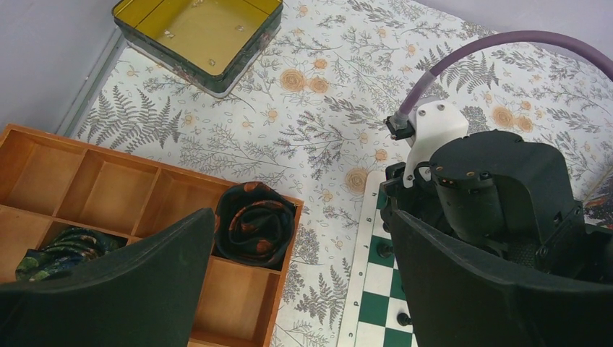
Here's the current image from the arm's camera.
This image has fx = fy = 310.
Input: Is the distance from the camera to the rolled dark cloth at 255,224 greater than the distance to the point at 259,38?
A: Yes
B: No
Output: B
Input: the depth at the point at 240,165?
A: 0.988 m
B: 0.647 m
C: 0.424 m
D: 0.277 m
Output: C
Input: Give an estimate of the distance between the rolled dark cloth at 255,224 and the point at 476,31.
A: 0.251 m
B: 0.534 m
Output: B
Input: What's the camera-distance offset of the point at 476,31 beyond the point at 361,176?
A: 0.118 m
B: 0.217 m
Output: A
Input: Could you estimate how far the point at 138,147 is from the camera?
A: 0.408 m
B: 0.193 m
C: 0.865 m
D: 0.091 m
Output: A
